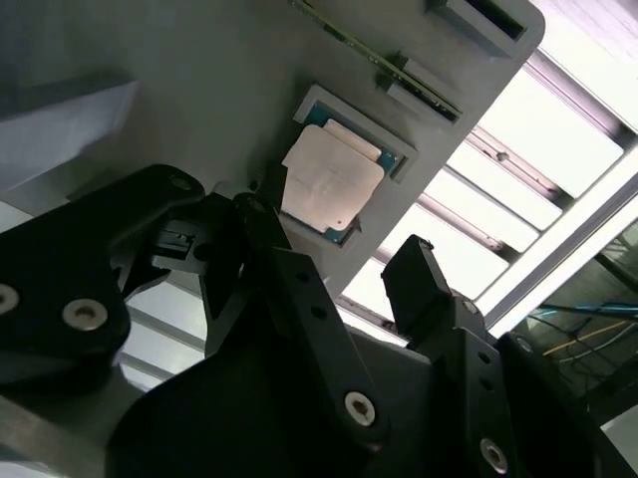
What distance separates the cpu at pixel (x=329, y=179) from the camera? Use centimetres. 18.2 centimetres
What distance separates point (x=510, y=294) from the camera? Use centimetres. 23.8 centimetres
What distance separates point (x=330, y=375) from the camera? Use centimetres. 6.5 centimetres
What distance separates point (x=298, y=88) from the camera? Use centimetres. 17.7 centimetres
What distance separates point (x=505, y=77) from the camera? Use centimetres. 17.4 centimetres
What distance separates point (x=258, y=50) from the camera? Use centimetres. 17.0 centimetres
